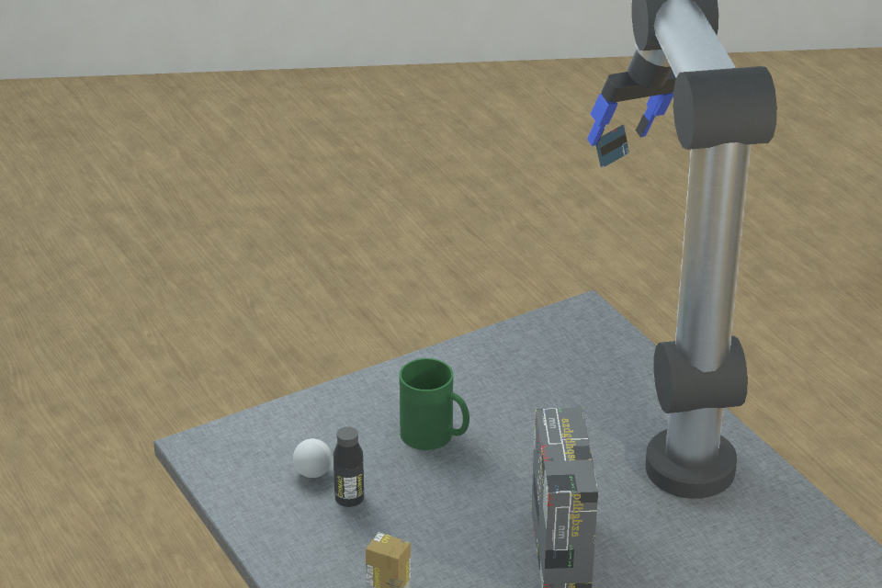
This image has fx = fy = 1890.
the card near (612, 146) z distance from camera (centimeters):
307
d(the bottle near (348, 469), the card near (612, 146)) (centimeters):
75
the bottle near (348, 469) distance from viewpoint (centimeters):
267
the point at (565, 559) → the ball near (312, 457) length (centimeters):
42
